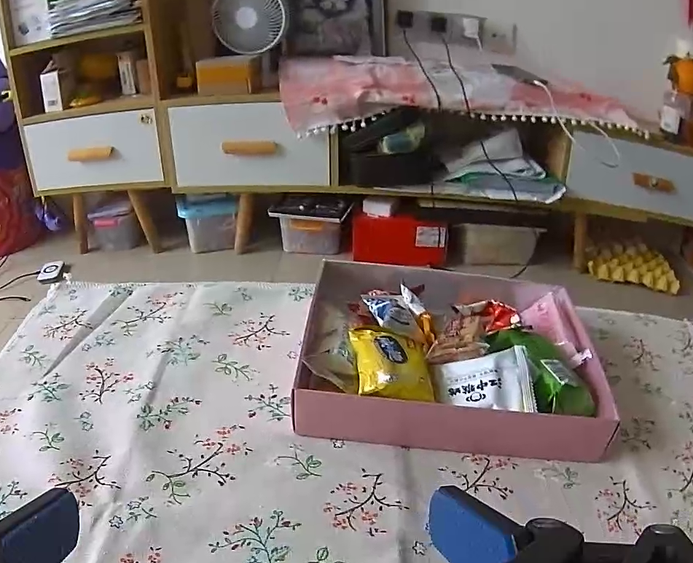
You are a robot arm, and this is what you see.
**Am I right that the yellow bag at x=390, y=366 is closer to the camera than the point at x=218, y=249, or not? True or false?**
true

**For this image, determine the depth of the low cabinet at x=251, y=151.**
Approximately 1.174 m.

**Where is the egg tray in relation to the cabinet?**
on the floor under it

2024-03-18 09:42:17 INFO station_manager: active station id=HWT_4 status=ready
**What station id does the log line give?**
The station id is HWT_4.

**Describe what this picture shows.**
A pink box of assorted packets sits on a flower-patterned cloth between two gripper fingers, with a low wooden cabinet along the wall behind it.

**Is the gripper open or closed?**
open

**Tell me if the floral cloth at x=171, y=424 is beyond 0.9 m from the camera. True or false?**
false

